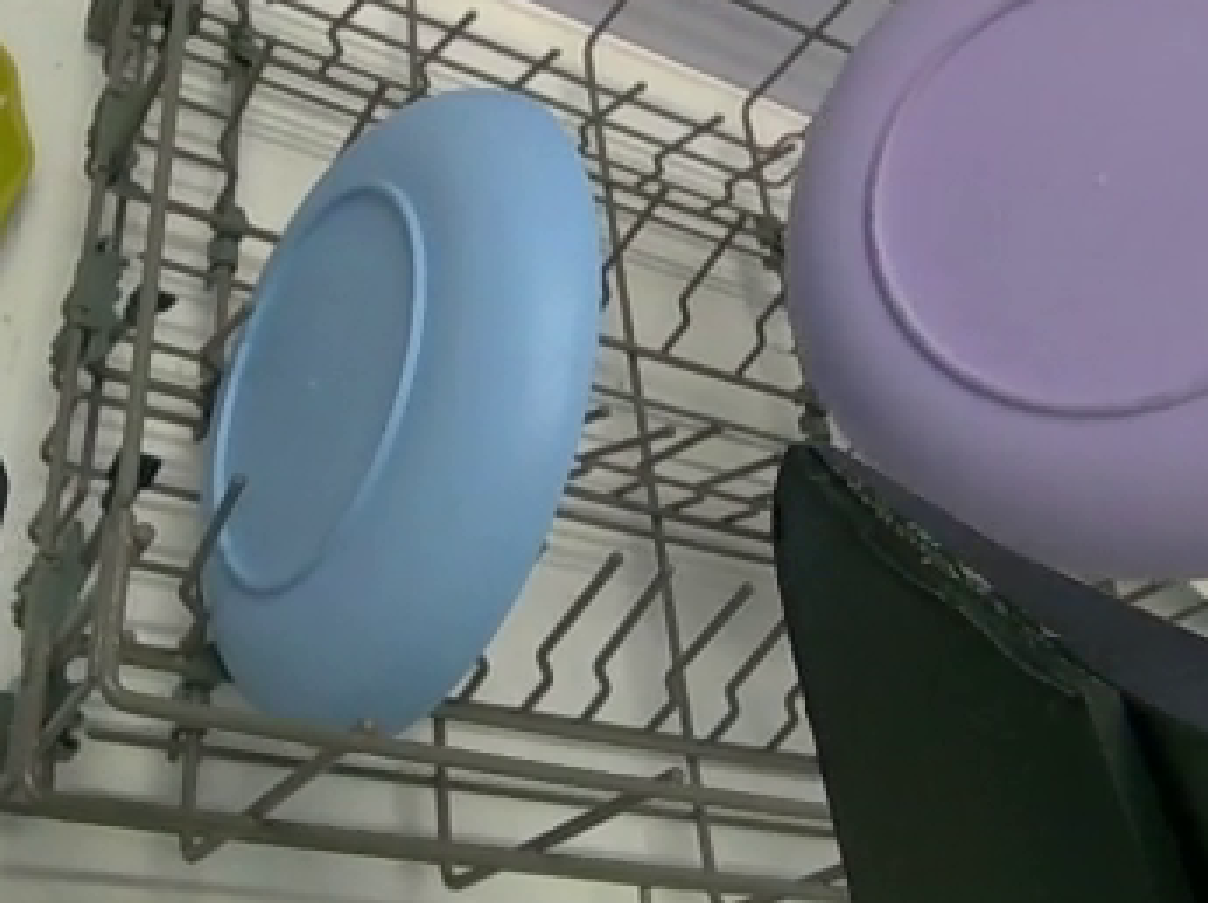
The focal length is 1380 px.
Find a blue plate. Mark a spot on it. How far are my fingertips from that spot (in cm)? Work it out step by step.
Where the fingertips would meet: at (381, 469), depth ≈ 14.9 cm
Blue plate: at (407, 386), depth ≈ 34.2 cm
Ahead = object depth − fingertip depth = 34.2 − 14.9 = 19.3 cm
Right of the fingertips ≈ -0.1 cm
Down from the fingertips ≈ 0.2 cm
Total distance = √(ahead² + right² + down²) = √(19.3² + (-0.1)² + 0.2²) = 19.3 cm
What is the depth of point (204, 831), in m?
0.421
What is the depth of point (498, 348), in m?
0.328
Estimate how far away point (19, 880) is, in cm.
41.4
